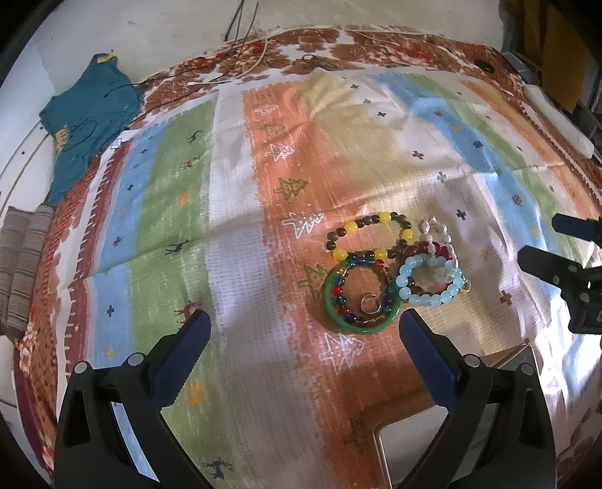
> Is the surface at (233,63) farther from the camera than the surface at (163,319), or is it the other way around? Answer in a sentence.
The farther one is the surface at (233,63).
> The surface at (218,265): less than 12 cm from camera? Reply YES or NO.
NO
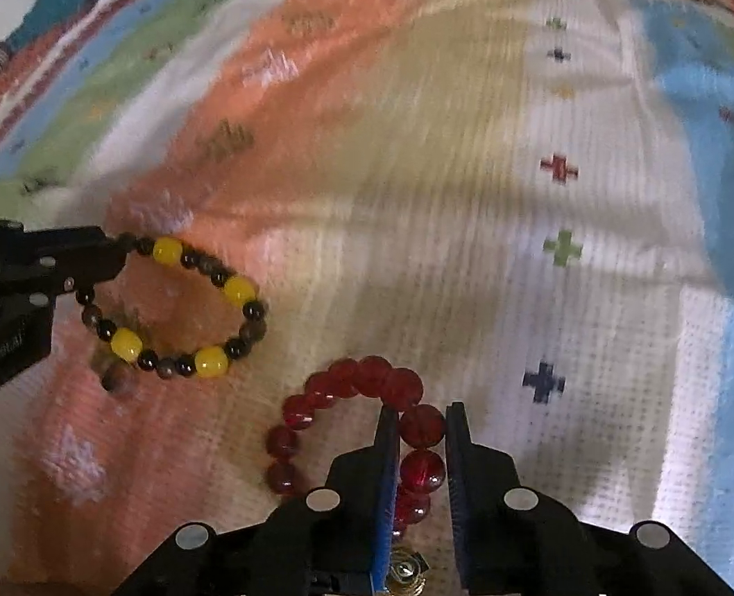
> Is the surface at (647,199) farther from the camera than the surface at (671,545), or is it the other way around? Answer in a sentence.
The farther one is the surface at (647,199).
> The surface at (267,438): less than 9 cm from camera? Reply YES or NO.
NO
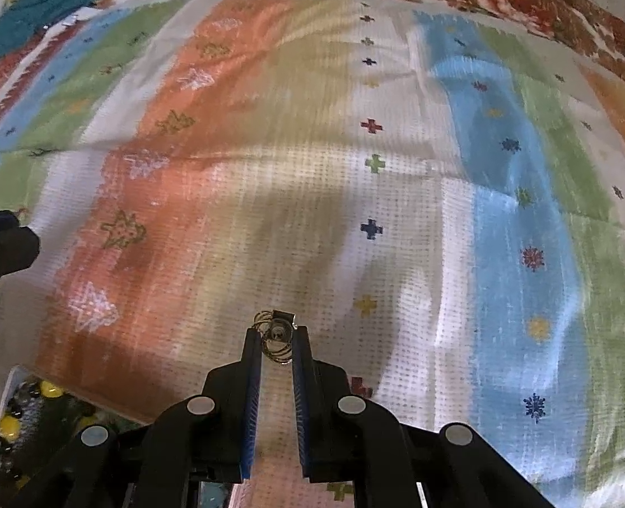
> Is the surface at (531,360) farther from the camera than the surface at (508,80), or is it the other way around? Answer in a sentence.
The farther one is the surface at (508,80).
> The surface at (466,171): less than 61 cm from camera? Reply YES or NO.
YES
